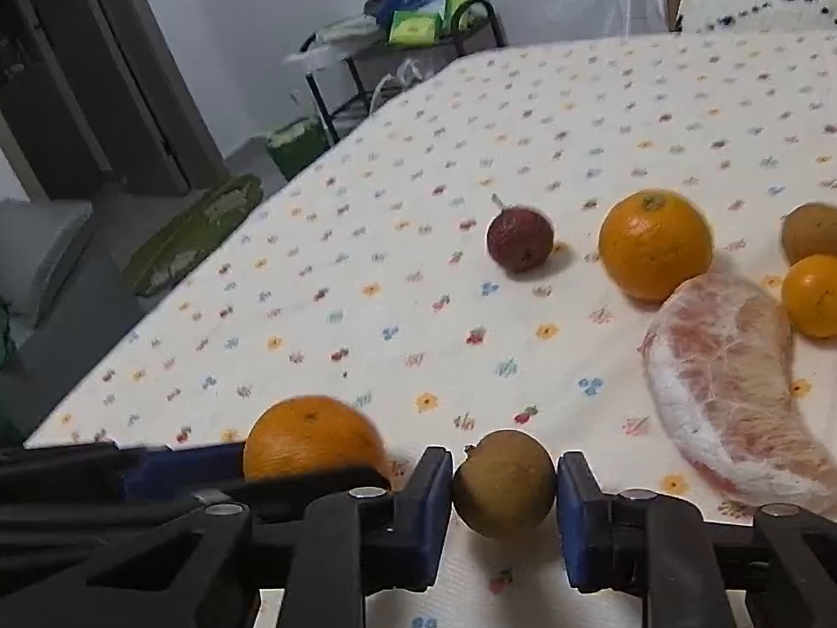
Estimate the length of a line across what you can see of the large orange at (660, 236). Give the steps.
Actual size ~ 3.7 cm
Endpoints: (608, 273), (698, 211)
Size in the image = sqrt((698 - 608)**2 + (273 - 211)**2) = 109 px
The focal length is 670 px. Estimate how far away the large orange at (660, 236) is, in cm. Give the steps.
Distance = focal length * actual size / size in the image = 670 * 3.7 / 109 = 22.7 cm
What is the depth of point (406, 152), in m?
0.39
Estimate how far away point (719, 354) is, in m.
0.18
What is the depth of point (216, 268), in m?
0.35
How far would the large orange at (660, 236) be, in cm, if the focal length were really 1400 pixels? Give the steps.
Distance = focal length * actual size / size in the image = 1400 * 3.7 / 109 = 47.5 cm
